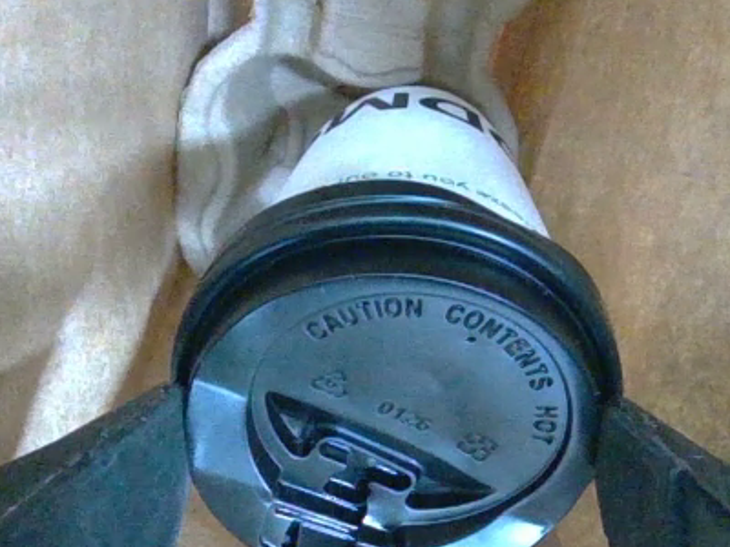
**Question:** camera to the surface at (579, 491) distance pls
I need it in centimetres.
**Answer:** approx. 13.5 centimetres

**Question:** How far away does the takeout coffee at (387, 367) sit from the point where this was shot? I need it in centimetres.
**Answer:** approx. 13.1 centimetres

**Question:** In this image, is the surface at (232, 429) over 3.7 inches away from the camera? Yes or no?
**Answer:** yes

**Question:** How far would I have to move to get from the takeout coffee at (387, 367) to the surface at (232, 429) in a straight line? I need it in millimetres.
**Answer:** approx. 31 millimetres

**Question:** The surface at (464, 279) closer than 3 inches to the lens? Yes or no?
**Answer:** no

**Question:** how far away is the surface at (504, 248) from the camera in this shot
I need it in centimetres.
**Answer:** approx. 12.7 centimetres

